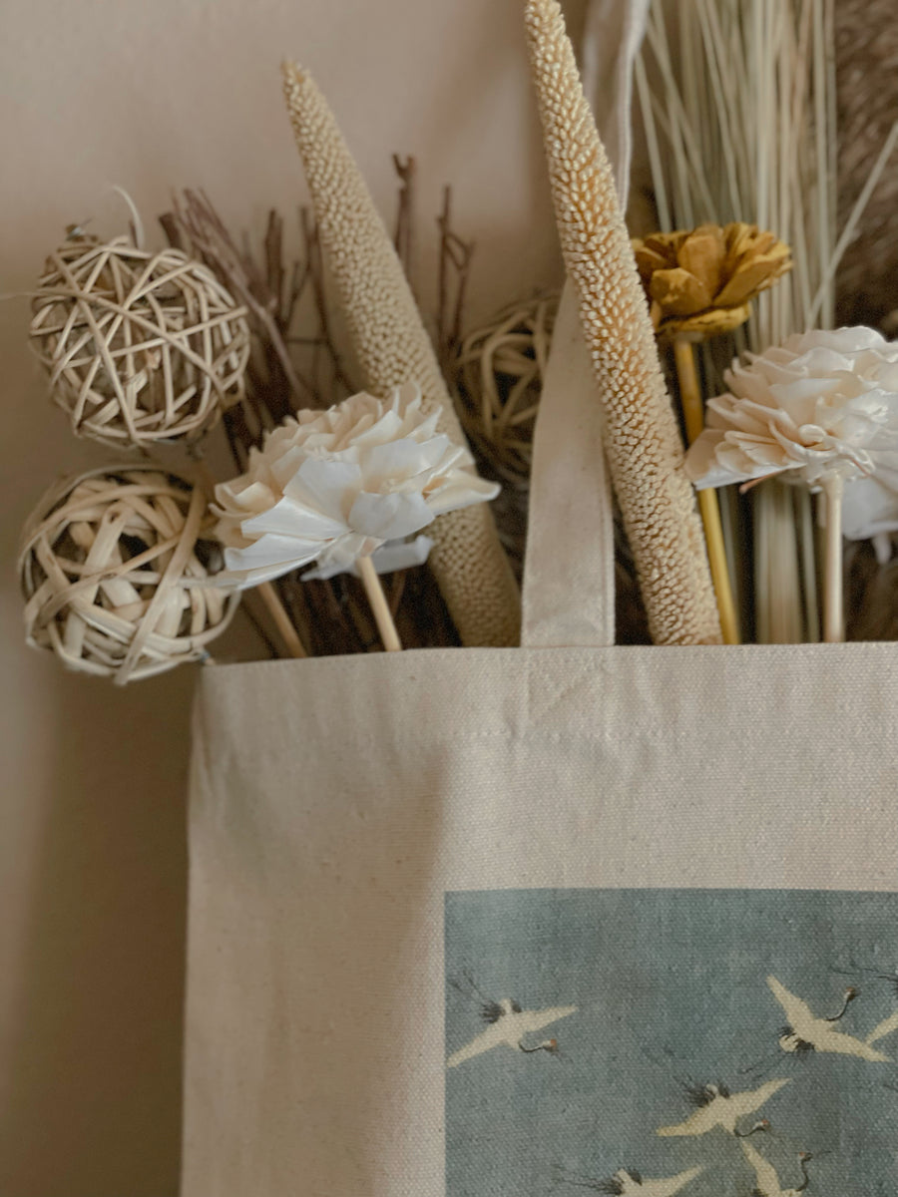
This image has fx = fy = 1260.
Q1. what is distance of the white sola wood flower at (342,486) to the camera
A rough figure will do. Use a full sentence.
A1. The photo places the white sola wood flower at (342,486) at a depth of 334 millimetres.

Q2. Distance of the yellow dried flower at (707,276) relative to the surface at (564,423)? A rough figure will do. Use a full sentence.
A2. Measured point to point, the surface at (564,423) and the yellow dried flower at (707,276) are 60 millimetres apart.

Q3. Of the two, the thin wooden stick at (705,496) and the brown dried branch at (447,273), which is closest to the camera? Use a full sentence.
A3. Of the thin wooden stick at (705,496) and the brown dried branch at (447,273), the one in front from the camera's view is the thin wooden stick.

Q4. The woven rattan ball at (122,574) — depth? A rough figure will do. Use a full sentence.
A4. The camera is separated from the woven rattan ball at (122,574) by 364 millimetres.

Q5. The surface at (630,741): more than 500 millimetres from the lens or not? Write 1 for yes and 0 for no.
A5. 0

